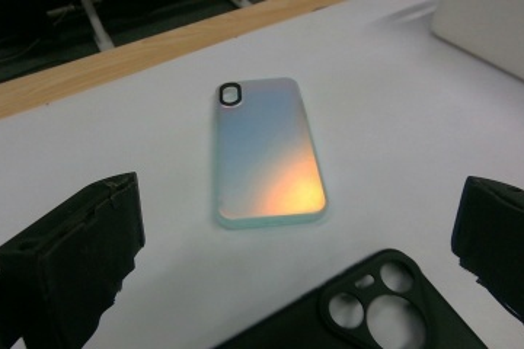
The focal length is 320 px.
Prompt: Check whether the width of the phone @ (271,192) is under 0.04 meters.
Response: No

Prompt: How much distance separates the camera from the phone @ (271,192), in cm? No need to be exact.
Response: 22 centimeters

